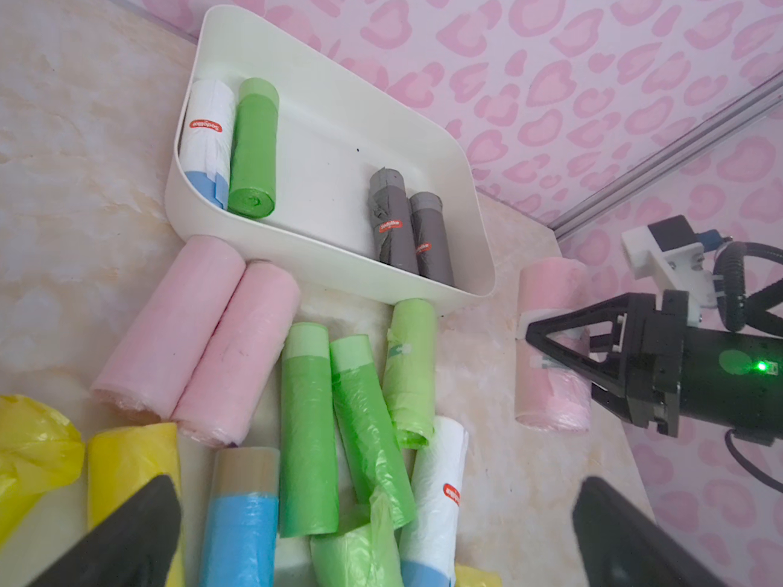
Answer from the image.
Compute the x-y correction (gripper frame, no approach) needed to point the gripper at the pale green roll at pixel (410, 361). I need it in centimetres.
right 3.3 cm and down 16.1 cm
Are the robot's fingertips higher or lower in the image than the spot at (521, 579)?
higher
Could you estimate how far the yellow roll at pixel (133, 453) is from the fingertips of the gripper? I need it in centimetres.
19.7 cm
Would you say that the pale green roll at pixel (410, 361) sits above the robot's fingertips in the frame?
yes
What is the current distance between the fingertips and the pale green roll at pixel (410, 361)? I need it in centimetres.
29.5 cm
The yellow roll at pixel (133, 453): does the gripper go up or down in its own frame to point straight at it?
down
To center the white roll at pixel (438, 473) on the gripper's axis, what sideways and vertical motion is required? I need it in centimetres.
right 5.4 cm and down 21.8 cm
